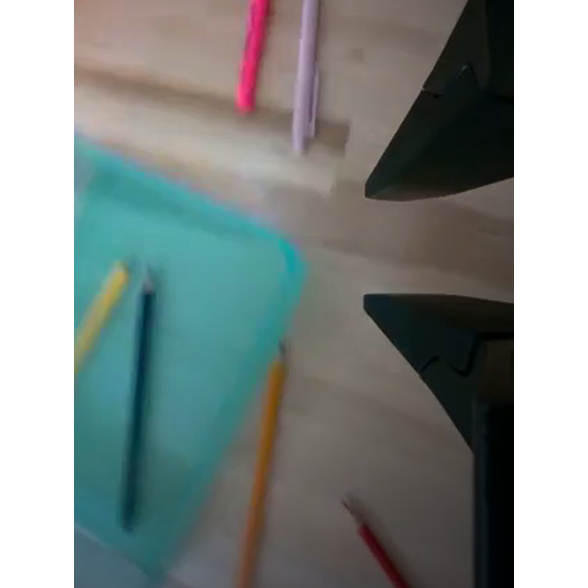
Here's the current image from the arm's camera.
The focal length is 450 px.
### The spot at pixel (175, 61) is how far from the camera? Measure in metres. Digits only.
0.291

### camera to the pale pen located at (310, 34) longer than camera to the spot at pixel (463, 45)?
Yes

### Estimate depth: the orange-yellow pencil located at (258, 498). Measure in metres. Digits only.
0.284

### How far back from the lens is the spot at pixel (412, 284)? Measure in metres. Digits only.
0.257

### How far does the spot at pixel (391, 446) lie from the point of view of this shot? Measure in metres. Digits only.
0.263

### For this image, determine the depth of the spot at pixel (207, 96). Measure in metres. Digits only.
0.286

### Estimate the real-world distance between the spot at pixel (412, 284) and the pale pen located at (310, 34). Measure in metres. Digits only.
0.161

